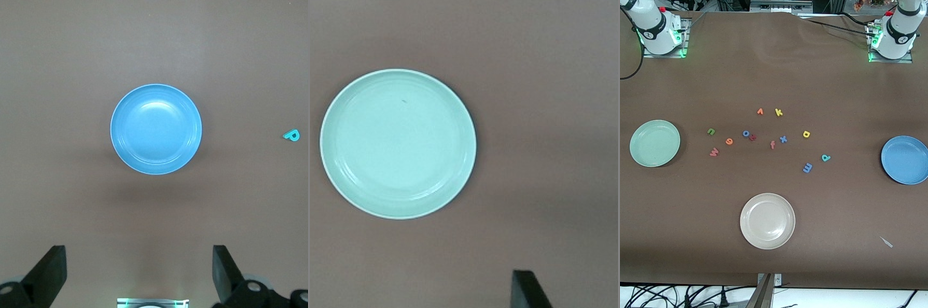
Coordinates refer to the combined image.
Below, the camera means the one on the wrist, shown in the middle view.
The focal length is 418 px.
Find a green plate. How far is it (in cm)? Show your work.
Location: (398, 143)
Edge pixels: (320, 144), (477, 144)
Size in the image = 477 − 320 = 157 px
True size ≈ 20.0 cm
Distance = focal length × true size ÷ size in the image = 418 × 20.0 ÷ 157 = 53.2 cm
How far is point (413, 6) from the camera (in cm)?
51.2
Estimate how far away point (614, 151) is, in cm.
54.2
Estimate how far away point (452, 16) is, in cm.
51.3
